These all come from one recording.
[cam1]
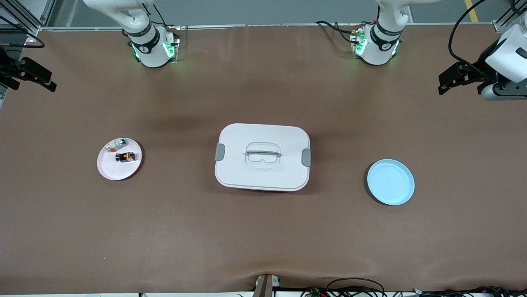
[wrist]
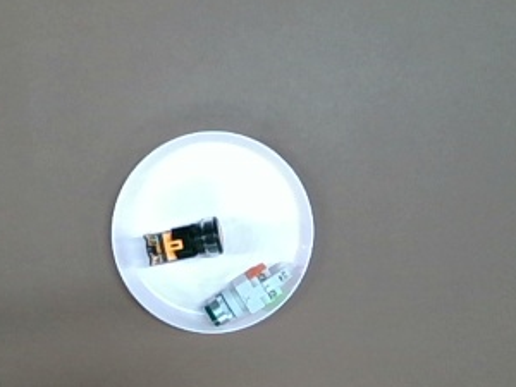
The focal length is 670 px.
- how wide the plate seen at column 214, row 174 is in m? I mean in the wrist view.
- 0.185 m
